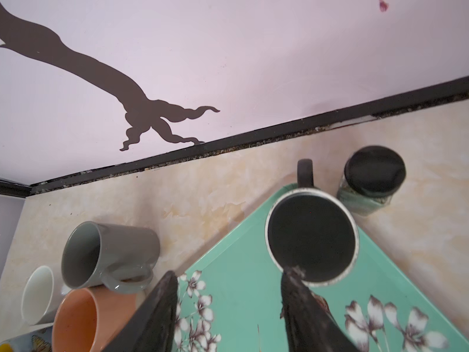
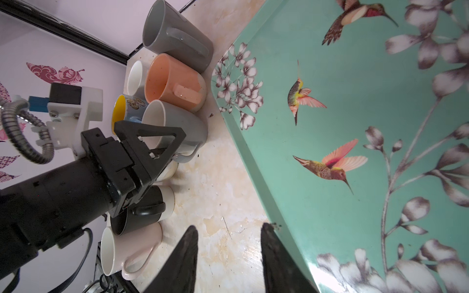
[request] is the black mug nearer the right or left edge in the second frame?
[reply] left
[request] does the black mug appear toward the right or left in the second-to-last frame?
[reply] right
